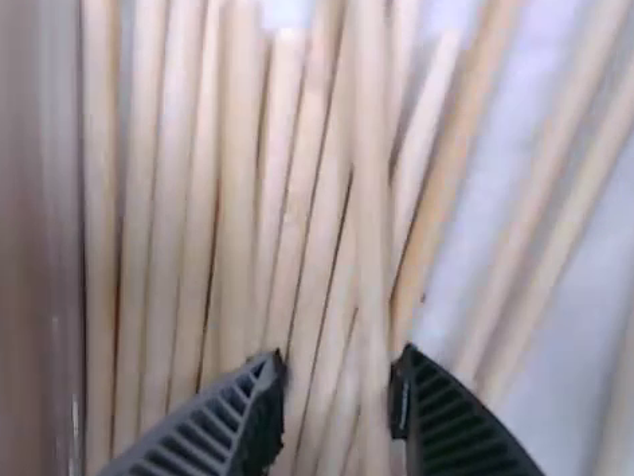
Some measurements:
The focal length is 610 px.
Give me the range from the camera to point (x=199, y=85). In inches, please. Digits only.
5.1
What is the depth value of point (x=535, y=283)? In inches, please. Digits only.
4.6
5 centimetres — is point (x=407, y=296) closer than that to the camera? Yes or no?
no
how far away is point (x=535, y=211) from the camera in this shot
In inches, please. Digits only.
4.5
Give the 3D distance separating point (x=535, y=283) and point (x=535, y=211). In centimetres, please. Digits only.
1.4
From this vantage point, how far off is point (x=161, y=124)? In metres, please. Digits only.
0.131
